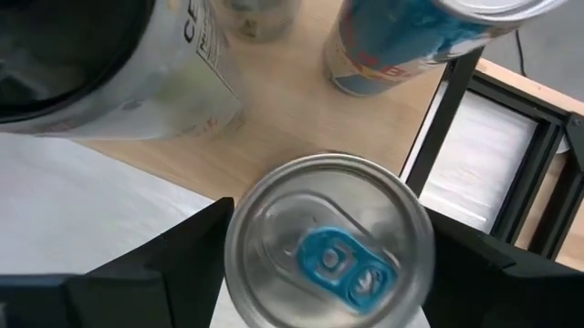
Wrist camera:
Please give the horizontal and the vertical move that line up the jaws with the silver-and-blue canned beverage at pixel (x=396, y=36).
Right 2.4 cm, up 6.0 cm.
Robot, how far forward along the gripper's pointing direction is the silver-and-blue canned beverage at pixel (x=396, y=36) from your fingertips?
Approx. 0.9 cm.
How far are the tips of the gripper jaws from the tall silver can at pixel (x=329, y=246)?
Approx. 3.5 cm.
